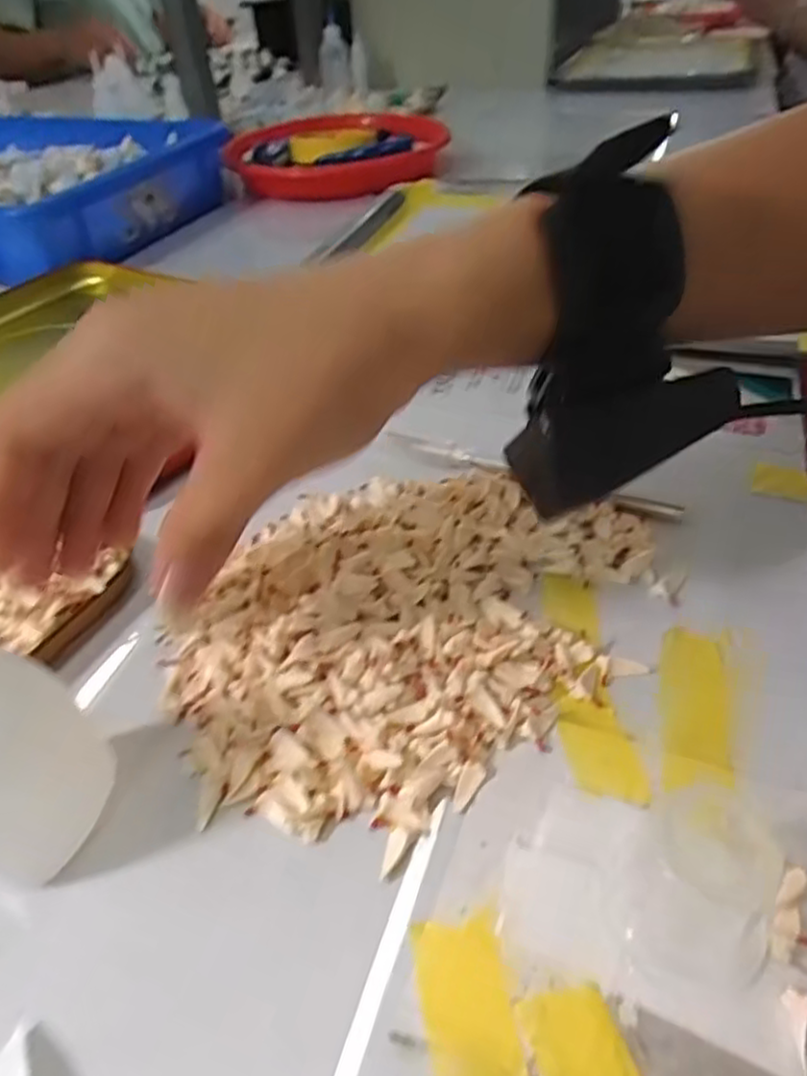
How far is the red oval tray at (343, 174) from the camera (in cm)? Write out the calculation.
Edge pixels: (222, 158), (447, 145)
Physical span ≈ 22.1 cm
Span in the image = √((447 - 222)² + (158 - 145)²) = 225 px
Focal length ≈ 710 px
Depth = focal length · physical span / span in the image = 710 · 22.1 / 225 = 69.7 cm
